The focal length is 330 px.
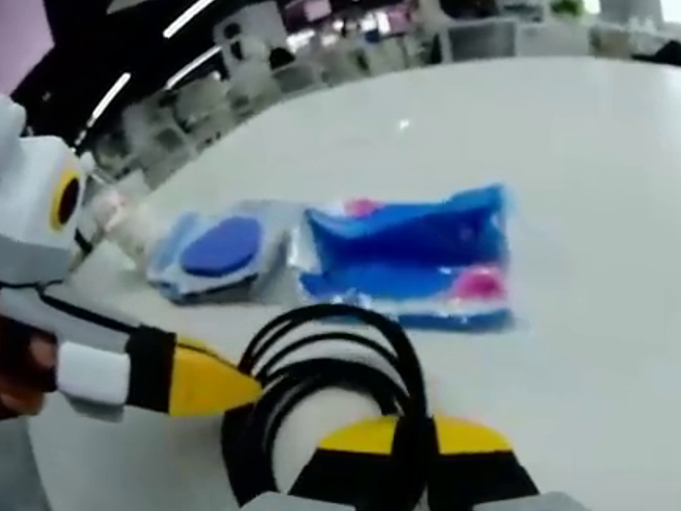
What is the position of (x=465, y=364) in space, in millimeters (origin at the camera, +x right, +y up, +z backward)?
(56, -50, -139)

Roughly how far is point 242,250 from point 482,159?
234mm

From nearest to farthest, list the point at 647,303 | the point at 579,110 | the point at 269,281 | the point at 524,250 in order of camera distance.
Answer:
the point at 647,303, the point at 524,250, the point at 269,281, the point at 579,110

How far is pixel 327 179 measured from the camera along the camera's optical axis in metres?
0.365

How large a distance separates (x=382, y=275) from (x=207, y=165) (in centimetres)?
67.9

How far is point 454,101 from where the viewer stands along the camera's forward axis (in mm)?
469

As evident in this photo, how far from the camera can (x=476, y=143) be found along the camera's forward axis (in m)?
0.315

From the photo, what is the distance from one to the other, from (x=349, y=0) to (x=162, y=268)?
349.9cm

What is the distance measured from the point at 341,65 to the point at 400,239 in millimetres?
2875

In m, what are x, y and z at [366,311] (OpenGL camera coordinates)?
(0.012, -0.027, -0.157)

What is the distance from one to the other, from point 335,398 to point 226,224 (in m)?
0.237

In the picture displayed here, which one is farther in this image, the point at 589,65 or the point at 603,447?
the point at 589,65

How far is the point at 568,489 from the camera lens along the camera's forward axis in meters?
0.077

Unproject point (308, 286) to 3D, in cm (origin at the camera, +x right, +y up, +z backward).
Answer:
(-2.0, -1.9, -20.7)

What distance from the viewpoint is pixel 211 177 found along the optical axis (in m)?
0.617

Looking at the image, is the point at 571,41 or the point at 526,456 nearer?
the point at 526,456

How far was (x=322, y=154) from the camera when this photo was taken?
448 millimetres

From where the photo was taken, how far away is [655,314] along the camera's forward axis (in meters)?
0.107

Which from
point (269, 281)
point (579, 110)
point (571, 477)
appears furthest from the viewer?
point (579, 110)

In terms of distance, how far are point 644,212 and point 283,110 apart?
1012mm

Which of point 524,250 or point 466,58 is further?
point 466,58

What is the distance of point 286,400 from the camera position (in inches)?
6.18

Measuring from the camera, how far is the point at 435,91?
55.1 centimetres
